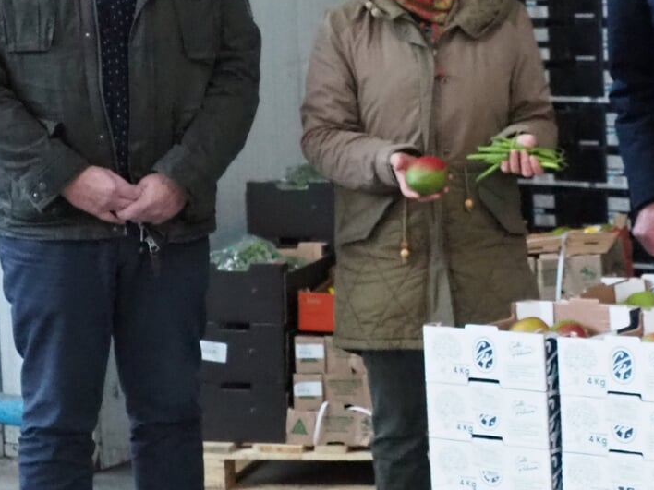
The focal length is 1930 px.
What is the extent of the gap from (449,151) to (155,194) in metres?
0.71

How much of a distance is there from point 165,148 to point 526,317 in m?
1.20

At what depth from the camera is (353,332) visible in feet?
15.4

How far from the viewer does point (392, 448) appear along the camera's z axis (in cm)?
477

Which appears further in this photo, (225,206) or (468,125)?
(225,206)

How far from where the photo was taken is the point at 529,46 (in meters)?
4.76

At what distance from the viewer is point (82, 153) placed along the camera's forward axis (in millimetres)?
4568

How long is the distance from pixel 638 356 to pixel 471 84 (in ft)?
4.50

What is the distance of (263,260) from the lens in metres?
6.60

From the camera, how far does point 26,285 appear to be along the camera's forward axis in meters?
4.63

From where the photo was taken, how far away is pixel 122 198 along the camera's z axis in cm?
451

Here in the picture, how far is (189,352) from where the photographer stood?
4.79m

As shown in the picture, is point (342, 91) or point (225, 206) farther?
point (225, 206)

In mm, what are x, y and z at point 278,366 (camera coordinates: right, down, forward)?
(-157, 402, 6458)

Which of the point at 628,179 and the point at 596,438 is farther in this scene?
the point at 628,179

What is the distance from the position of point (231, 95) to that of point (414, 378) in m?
0.82

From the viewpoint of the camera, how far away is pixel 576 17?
306 inches

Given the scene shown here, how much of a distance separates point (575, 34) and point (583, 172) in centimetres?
58

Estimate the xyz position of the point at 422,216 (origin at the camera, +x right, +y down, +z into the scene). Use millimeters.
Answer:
(229, -68, 4643)

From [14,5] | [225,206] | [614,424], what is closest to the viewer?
[614,424]

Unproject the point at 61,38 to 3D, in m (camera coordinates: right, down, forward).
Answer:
(-0.61, -0.48, 4.53)

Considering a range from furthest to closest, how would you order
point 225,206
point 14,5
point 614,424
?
point 225,206 > point 14,5 > point 614,424

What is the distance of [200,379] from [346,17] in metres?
2.15
